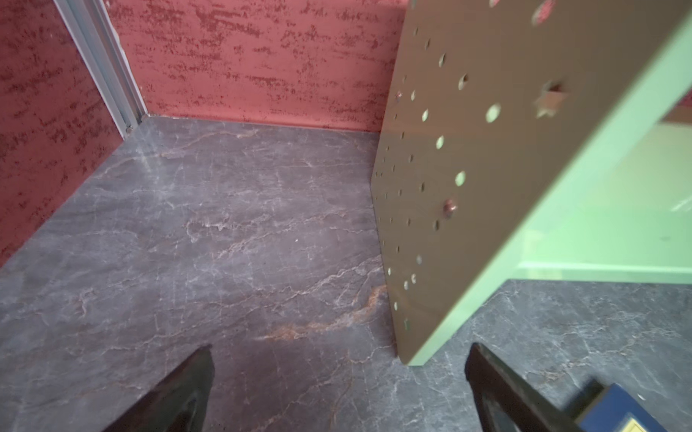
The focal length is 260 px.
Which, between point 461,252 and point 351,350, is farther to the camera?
point 351,350

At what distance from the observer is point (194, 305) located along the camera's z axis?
0.651 feet

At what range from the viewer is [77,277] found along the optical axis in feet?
0.656

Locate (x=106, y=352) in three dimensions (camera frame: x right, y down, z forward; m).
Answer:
(-0.159, 0.085, 0.166)

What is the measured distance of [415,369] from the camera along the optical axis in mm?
187

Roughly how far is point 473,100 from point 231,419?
0.209 meters

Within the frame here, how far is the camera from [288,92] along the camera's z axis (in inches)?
16.05

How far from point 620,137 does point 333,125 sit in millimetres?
419

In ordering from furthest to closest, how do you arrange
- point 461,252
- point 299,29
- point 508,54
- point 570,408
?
point 299,29, point 570,408, point 461,252, point 508,54

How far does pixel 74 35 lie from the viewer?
0.306 metres

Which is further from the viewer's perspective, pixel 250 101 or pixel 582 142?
pixel 250 101

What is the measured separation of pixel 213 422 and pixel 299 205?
0.188m

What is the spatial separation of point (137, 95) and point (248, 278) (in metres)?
0.370

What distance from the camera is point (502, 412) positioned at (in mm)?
82

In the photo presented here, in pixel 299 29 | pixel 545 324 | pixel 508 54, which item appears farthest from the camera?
pixel 299 29

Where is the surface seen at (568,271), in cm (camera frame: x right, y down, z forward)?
(9.4, 2.2, 11.1)

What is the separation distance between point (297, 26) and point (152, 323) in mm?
364

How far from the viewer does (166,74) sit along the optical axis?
14.88 inches

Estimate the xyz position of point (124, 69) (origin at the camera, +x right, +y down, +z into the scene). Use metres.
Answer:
(-0.323, -0.200, 0.362)

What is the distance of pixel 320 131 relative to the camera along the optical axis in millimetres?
404

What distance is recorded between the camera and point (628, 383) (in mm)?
204

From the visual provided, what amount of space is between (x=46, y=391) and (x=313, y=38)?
0.415m

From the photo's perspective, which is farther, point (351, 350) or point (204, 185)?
point (204, 185)
